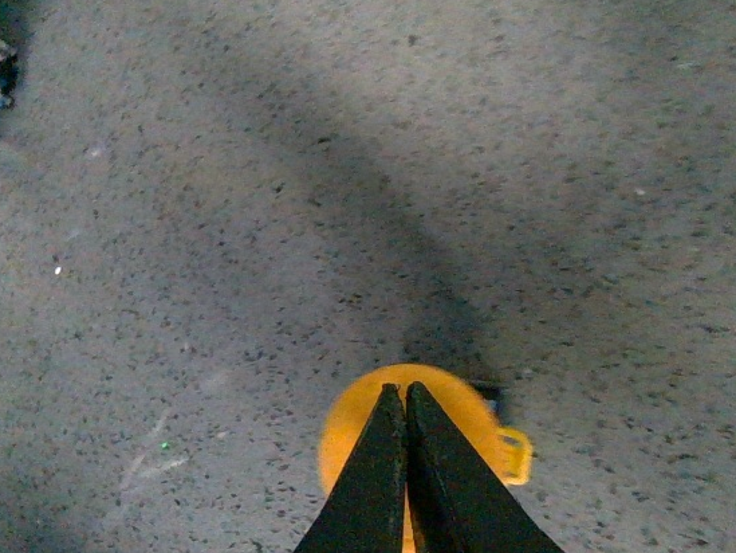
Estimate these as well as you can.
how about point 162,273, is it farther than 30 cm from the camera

No

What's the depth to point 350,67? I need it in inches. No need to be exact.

8

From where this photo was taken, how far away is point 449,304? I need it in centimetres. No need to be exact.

17

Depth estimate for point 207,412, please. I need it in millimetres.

199

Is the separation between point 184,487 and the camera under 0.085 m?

No

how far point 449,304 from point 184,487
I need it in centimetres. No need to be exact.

12

